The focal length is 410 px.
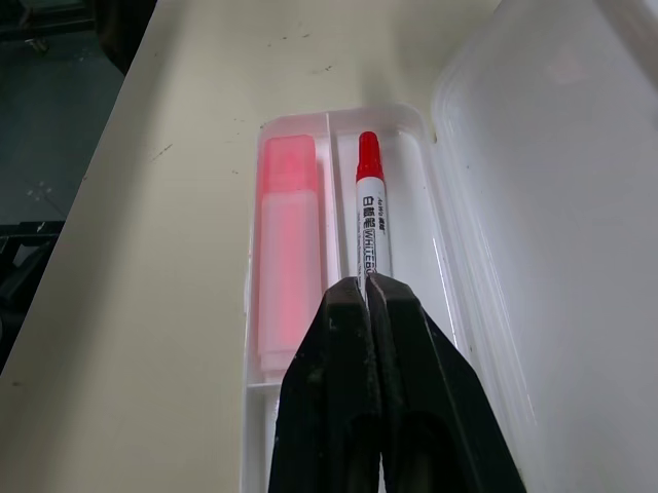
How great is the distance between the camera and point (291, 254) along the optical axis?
0.18 meters

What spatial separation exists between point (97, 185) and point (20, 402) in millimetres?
126

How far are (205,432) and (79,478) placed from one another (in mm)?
55

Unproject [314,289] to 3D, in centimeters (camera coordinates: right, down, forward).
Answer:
(-0.4, 1.9, 17.2)

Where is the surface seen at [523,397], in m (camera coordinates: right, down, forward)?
(0.074, 0.057, 0.148)

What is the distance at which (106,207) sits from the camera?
23.7 cm

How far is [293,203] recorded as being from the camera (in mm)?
188

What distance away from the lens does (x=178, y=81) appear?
0.946 ft

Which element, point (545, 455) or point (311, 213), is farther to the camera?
point (311, 213)

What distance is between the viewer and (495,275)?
168 millimetres

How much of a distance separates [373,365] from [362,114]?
185 mm

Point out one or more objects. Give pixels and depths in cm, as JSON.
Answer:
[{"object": "red marker", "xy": [367, 211], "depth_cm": 17.6}]

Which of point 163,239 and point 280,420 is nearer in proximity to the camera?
point 280,420

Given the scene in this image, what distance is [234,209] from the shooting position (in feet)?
0.75

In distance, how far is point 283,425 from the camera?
0.06 m

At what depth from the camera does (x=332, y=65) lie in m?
0.28

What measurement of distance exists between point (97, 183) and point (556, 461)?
27.0 cm
